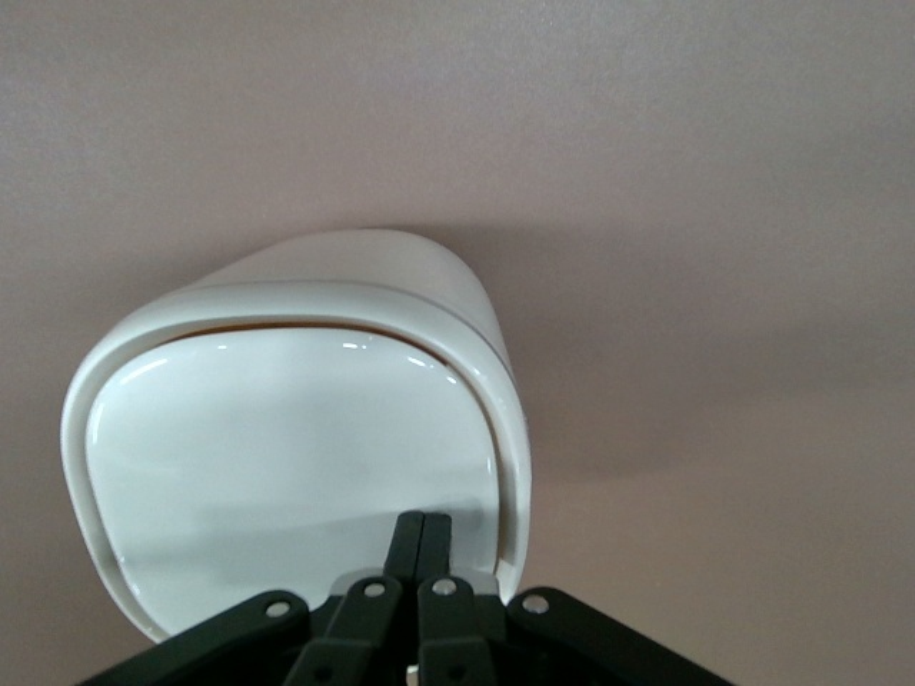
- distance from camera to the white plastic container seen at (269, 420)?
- around 5.6 inches
